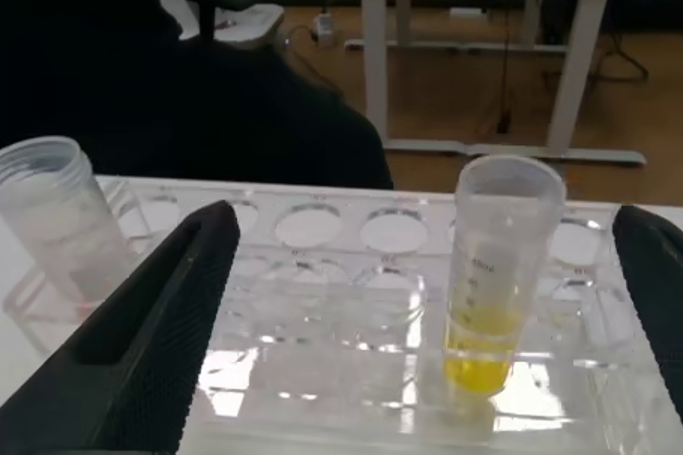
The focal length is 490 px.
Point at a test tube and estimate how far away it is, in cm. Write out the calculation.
Position in the image: (511, 191)
Opposite edges: (452, 263), (536, 284)
Size in the image = √((536 - 452)² + (284 - 263)²) = 87 px
True size ≈ 2.6 cm
Distance from the camera = focal length · true size / size in the image = 490 · 2.6 / 87 = 14.6 cm
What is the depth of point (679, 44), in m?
2.36
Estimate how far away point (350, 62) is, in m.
2.32
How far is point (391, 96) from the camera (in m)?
2.03
